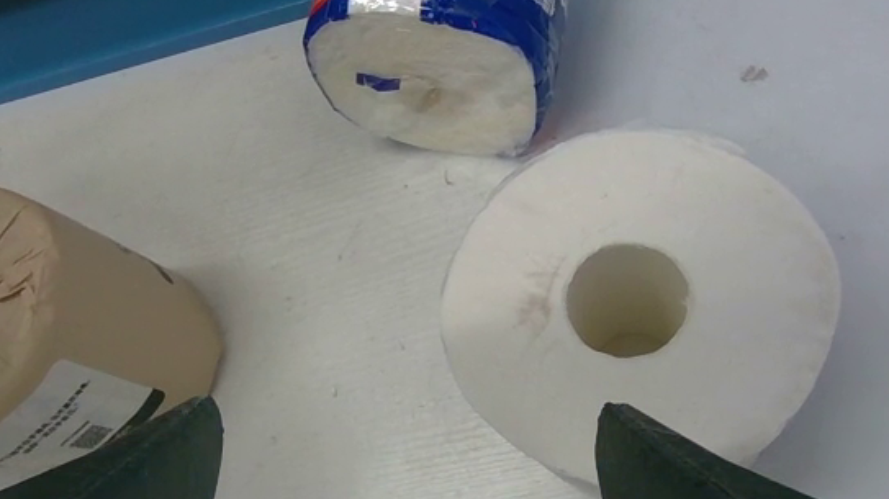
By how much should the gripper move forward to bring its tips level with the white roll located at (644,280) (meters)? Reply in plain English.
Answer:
About 0.077 m along the axis.
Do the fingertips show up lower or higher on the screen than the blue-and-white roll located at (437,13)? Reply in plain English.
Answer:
The fingertips are lower in the photo.
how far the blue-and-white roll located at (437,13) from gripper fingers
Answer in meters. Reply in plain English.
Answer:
Estimated at 0.169 m.
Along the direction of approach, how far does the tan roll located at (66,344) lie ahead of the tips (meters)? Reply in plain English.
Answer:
0.084 m more.
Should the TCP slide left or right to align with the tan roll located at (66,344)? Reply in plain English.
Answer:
The answer is left.
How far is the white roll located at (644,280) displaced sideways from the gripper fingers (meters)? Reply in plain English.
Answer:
0.075 m right, more or less.
